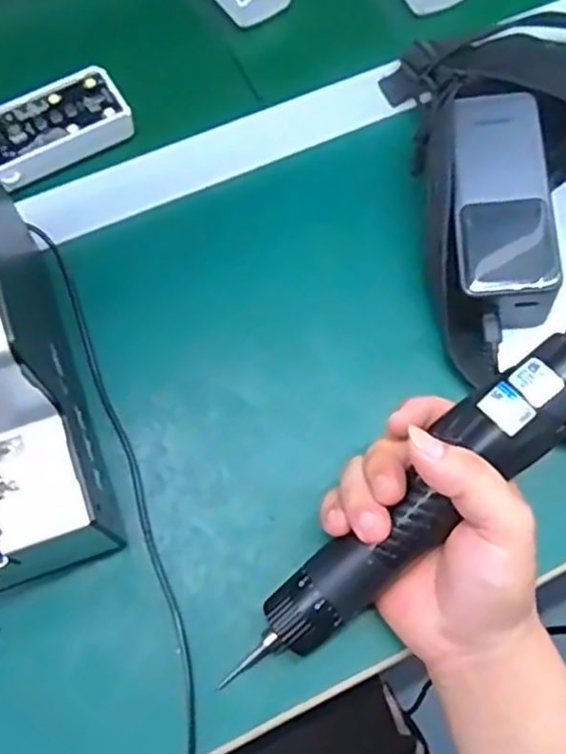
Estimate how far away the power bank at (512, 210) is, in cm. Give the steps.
Opposite edges: (493, 95), (515, 328)
True size ≈ 13.4 cm
Size in the image = √((515 - 493)² + (328 - 95)²) = 234 px
Focal length ≈ 740 px
Distance from the camera = focal length · true size / size in the image = 740 · 13.4 / 234 = 42.4 cm
